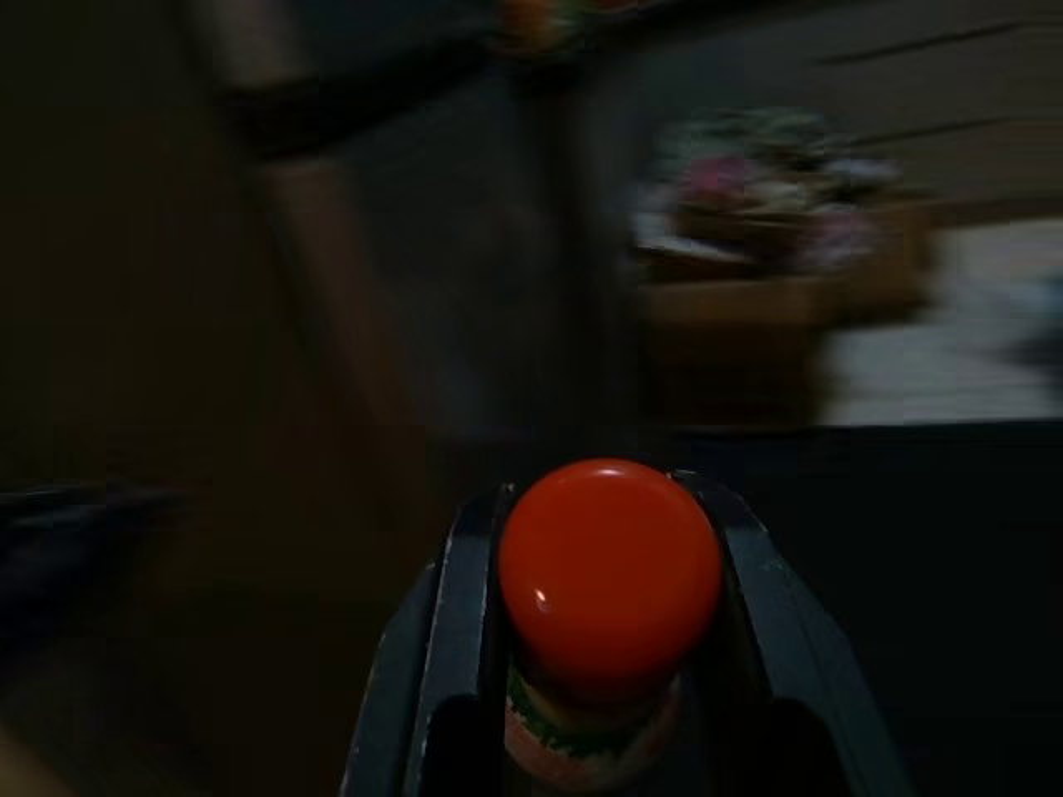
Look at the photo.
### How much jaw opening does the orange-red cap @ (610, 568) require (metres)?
Around 0.025 metres.

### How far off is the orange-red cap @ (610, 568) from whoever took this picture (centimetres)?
Around 7.4 centimetres.

